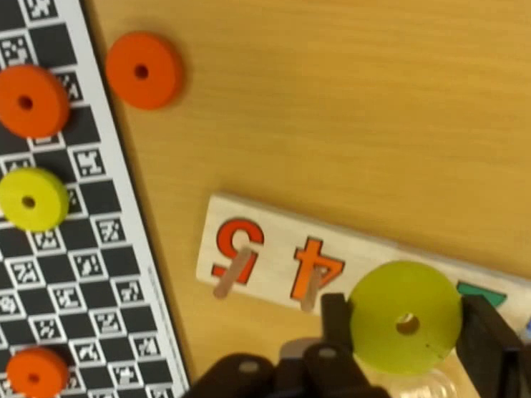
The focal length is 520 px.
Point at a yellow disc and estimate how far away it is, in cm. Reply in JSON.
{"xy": [383, 289], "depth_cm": 15.7}
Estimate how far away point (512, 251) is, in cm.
28.6
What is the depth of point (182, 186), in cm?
29.3
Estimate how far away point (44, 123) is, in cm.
26.6
